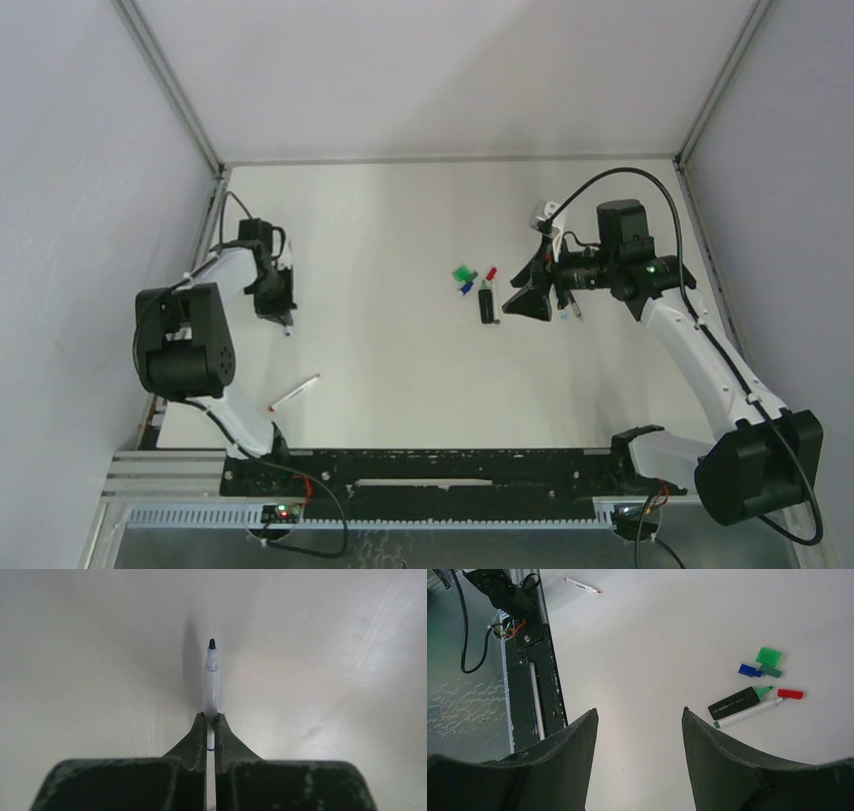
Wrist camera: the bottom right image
- How far does the darker green cap @ x=770, y=671 sit to either side of the jaws? I need it in mm.
- 199 mm to the right
- In this wrist-cam shot, is the black-barrelled pen @ x=735, y=703 right of the fingers?
- yes
- In this picture, the white pen @ x=749, y=713 is left of the gripper or right?
- right
- Determine if the end effector, advanced 100 mm along its pointing direction, would still be short of the blue cap @ x=749, y=670.
- yes
